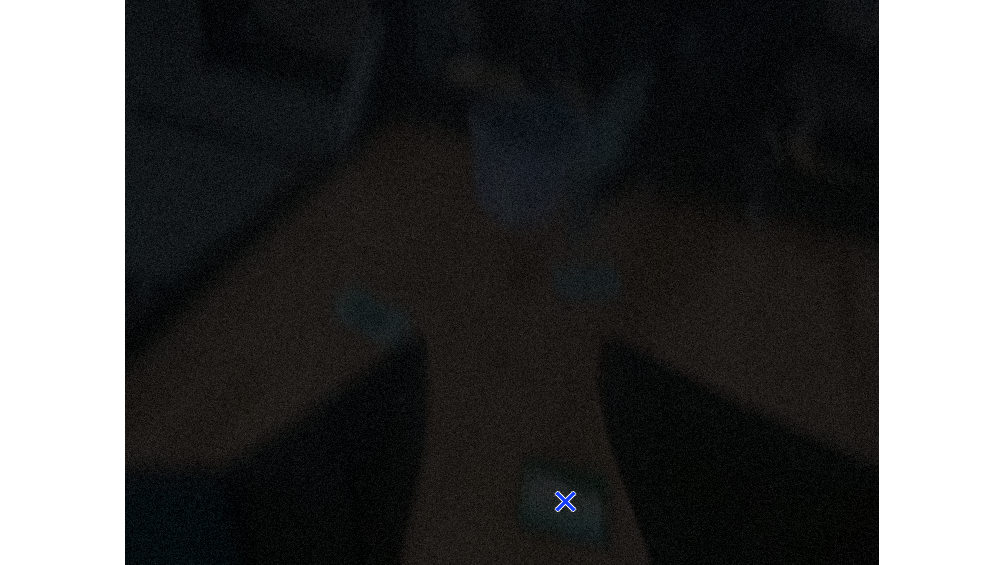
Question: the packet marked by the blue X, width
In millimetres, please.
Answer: 50 mm

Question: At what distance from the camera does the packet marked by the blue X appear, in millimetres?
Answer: 302 mm

